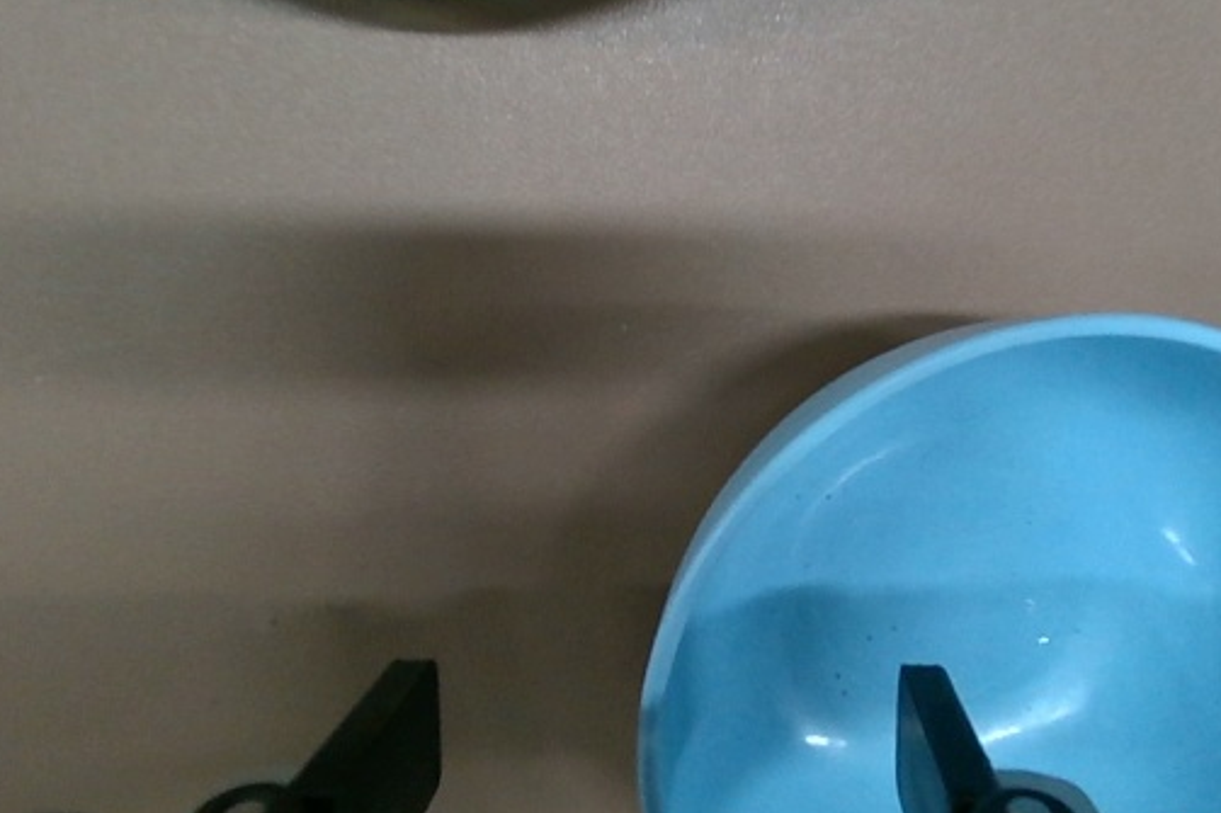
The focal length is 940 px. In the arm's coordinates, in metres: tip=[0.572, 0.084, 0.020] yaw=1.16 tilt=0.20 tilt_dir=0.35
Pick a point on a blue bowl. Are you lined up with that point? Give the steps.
Blue bowl: pixel (1154, 549)
Going straight down, the gripper lands at: (669, 698)
Gap right in the picture ≈ 0.098 m
Gap up in the picture ≈ 0.013 m
Picture right, in the arm's axes = (cos(yaw), sin(yaw)) = (cos(1.16), sin(1.16)) = (0.399, 0.917)
Picture up, in the arm's axes = (-sin(yaw), cos(yaw)) = (-0.917, 0.399)
Move = gap right * picture right + gap up * picture up = 0.098 * (0.399, 0.917) + 0.013 * (-0.917, 0.399) = (0.027, 0.095) m
Goal = tip + move = (0.572, 0.084) + (0.027, 0.095) = (0.599, 0.179) m
Distance to move = sqrt(0.027^2 + 0.095^2) = 0.099 m
Lined up (within 0.02 m)? 0.099 >= 0.02, so no
